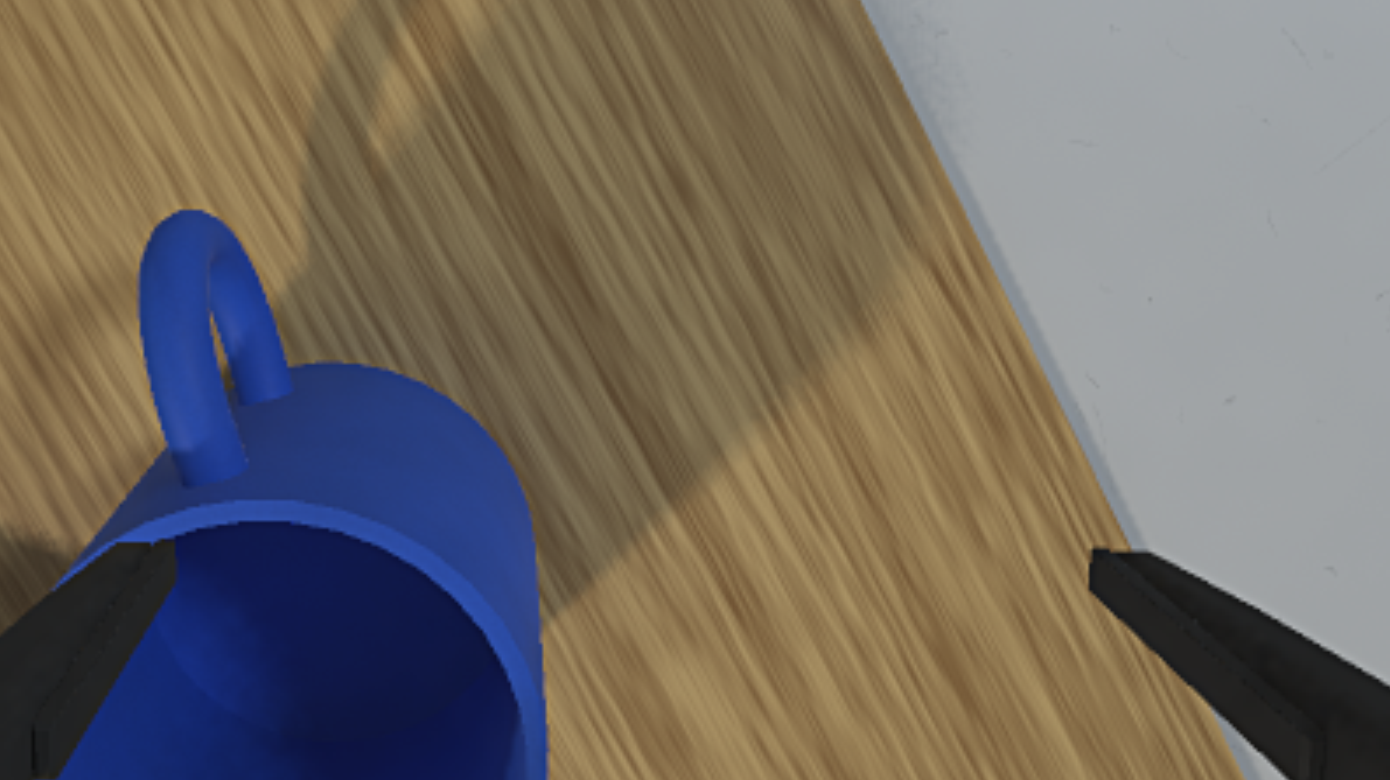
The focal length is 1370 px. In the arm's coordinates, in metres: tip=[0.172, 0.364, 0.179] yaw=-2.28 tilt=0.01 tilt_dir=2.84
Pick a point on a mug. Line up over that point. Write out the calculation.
Mug: pixel (299, 680)
Going straight down, the gripper lands at: (572, 317)
Error right in the image ≈ -0.052 m
Error up in the image ≈ -0.071 m
Image right, in the arm's axes = (cos(yaw), sin(yaw)) = (cos(-2.28), sin(-2.28)) = (-0.651, -0.759)
Image up, in the arm's axes = (-sin(yaw), cos(yaw)) = (0.759, -0.651)
Move = error right · image right + error up · image up = -0.052 · (-0.651, -0.759) + (-0.071) · (0.759, -0.651) = (-0.020, 0.086) m
New position = tip + move = (0.172, 0.364) + (-0.020, 0.086) = (0.152, 0.450) m
Distance to move = √((-0.020)² + 0.086²) = 0.088 m
Lined up before the move (within 0.02 m)? 0.088 ≥ 0.02, so no
